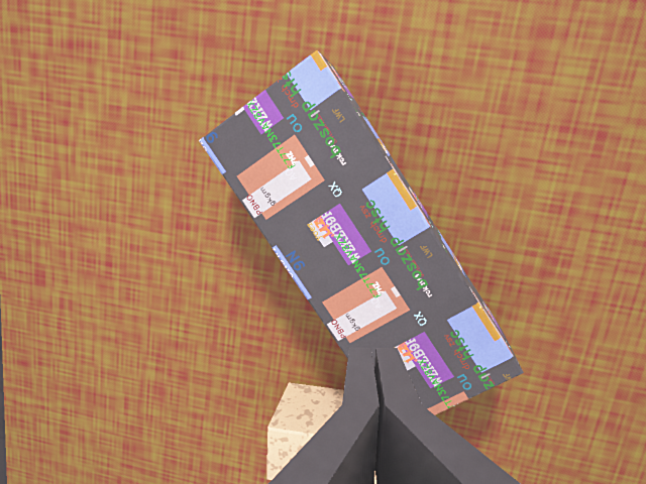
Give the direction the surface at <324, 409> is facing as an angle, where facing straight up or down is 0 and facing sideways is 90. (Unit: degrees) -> 90°
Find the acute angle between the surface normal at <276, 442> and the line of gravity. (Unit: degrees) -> 0°
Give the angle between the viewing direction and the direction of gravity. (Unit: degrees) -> 16°
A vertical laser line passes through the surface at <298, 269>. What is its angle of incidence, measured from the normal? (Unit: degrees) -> 0°
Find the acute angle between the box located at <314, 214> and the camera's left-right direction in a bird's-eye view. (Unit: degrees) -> 56°
